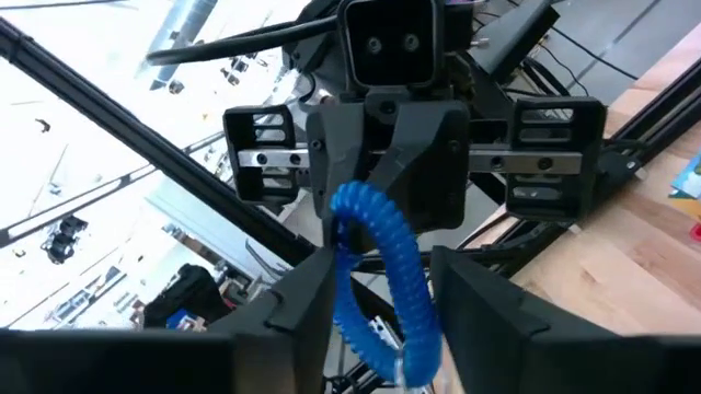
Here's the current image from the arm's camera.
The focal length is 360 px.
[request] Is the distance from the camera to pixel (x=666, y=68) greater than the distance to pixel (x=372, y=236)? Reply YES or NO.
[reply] YES.
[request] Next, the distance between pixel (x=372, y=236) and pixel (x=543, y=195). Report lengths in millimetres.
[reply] 113 mm.
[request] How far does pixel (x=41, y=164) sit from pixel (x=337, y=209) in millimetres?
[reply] 4063 mm.
